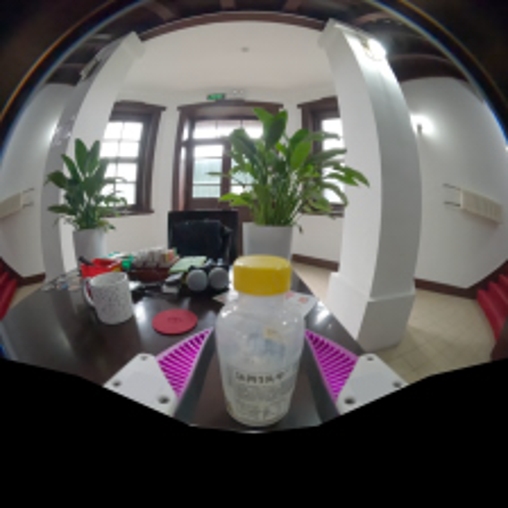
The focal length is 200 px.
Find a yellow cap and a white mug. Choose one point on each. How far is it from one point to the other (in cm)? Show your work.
Yellow cap: at (259, 275), depth ≈ 11.5 cm
White mug: at (112, 300), depth ≈ 28.2 cm
Gap across the image ≈ 27.0 cm
Depth gap = 28.2 - 11.5 = 16.7 cm
Straight-line distance = √(gap across the image² + depth gap²) = √(27.0² + 16.7²) = 31.7 cm
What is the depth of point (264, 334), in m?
0.11
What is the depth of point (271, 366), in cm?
11.4
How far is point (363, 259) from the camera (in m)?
1.09
